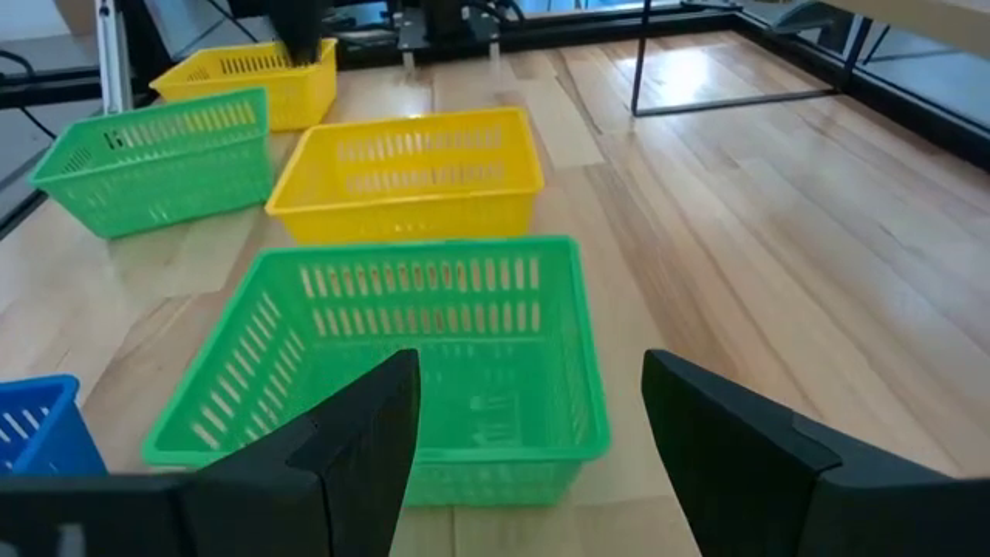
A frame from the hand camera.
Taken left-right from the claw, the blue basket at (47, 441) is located 0.163 m to the left.
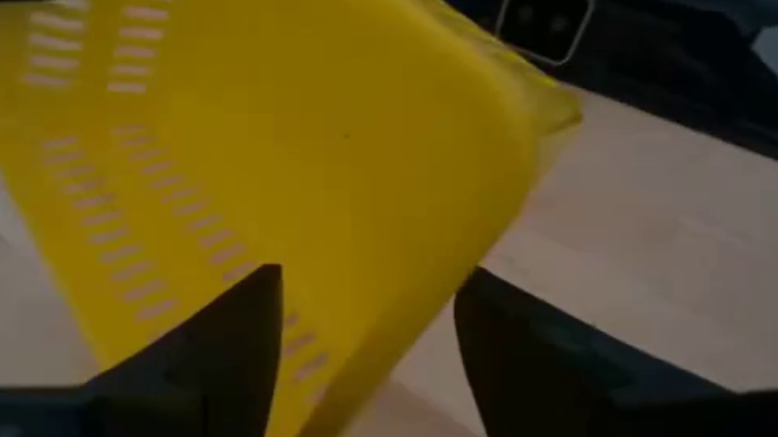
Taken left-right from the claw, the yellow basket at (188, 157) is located 0.058 m to the left.
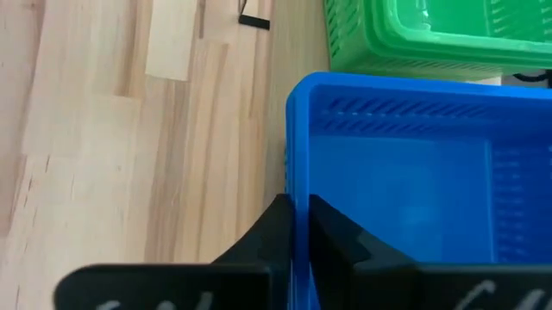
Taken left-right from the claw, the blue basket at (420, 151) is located 0.081 m to the right.
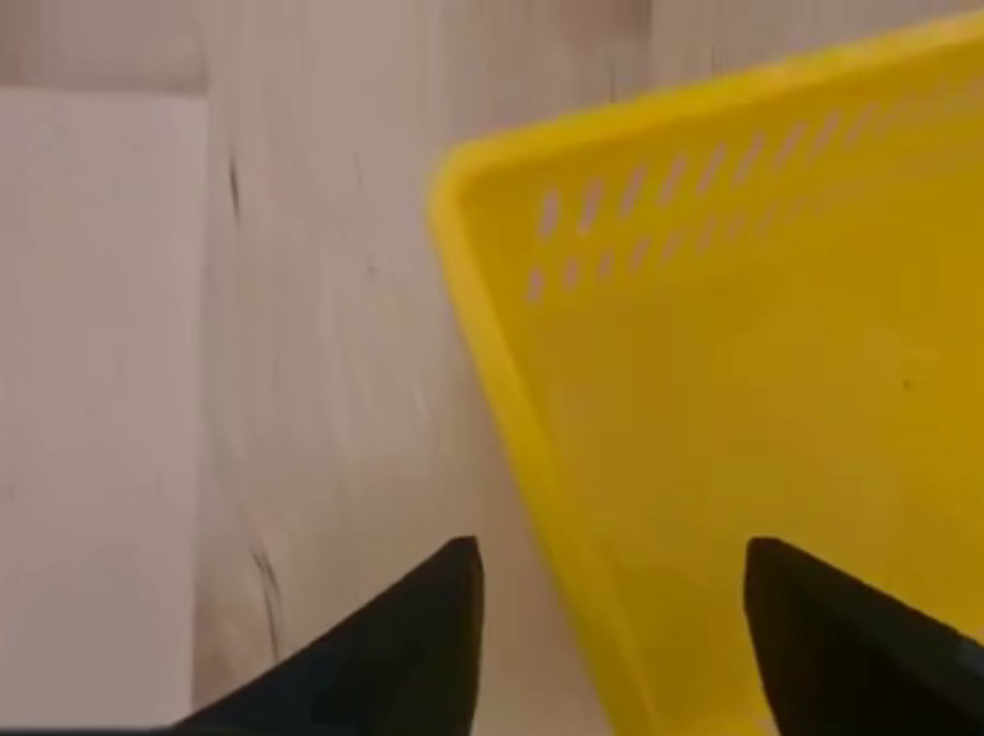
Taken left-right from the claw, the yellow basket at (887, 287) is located 0.060 m to the right.
